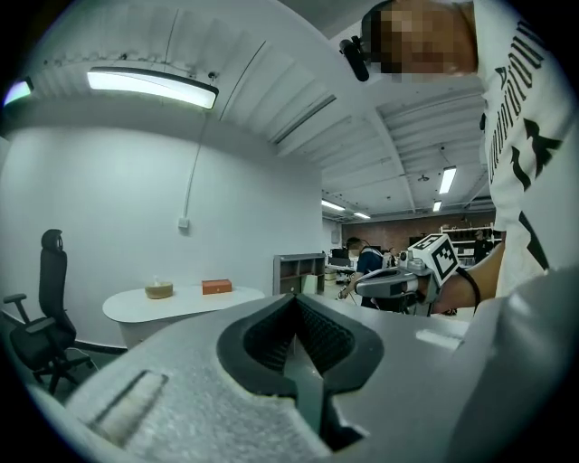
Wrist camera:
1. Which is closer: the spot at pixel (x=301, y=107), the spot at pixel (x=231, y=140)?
spot at pixel (x=301, y=107)
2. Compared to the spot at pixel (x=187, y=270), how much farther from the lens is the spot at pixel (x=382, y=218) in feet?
12.3
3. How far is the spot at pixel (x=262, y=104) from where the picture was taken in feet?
3.7
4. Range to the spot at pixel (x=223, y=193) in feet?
4.3
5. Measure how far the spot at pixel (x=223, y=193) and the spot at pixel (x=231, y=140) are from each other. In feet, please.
2.2
